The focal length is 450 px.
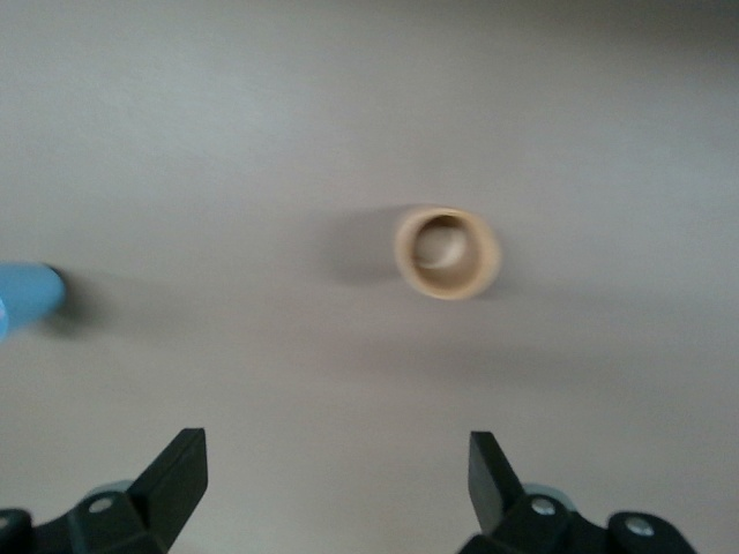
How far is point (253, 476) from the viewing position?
0.564m

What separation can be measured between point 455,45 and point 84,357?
0.554 m

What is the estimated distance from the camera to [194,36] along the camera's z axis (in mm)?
464

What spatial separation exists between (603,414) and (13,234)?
730mm

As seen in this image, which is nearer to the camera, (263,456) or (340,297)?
(340,297)

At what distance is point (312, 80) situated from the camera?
472 millimetres

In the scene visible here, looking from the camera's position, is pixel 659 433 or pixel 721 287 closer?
pixel 721 287

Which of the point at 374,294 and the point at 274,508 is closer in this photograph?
the point at 374,294

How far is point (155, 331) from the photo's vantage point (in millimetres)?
527

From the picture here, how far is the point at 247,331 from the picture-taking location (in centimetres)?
52.7

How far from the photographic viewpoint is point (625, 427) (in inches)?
21.65

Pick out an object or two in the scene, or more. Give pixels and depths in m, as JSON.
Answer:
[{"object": "blue cup", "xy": [24, 299], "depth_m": 0.458}]

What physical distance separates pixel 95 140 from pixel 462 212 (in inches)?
15.94

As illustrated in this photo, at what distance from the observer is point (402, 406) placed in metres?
0.546

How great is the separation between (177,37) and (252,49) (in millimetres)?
79

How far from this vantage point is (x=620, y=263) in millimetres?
509

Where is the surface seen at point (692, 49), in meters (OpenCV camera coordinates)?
(0.334, -0.240, 0.463)

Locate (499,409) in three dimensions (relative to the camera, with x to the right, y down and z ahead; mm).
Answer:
(155, 160, 546)
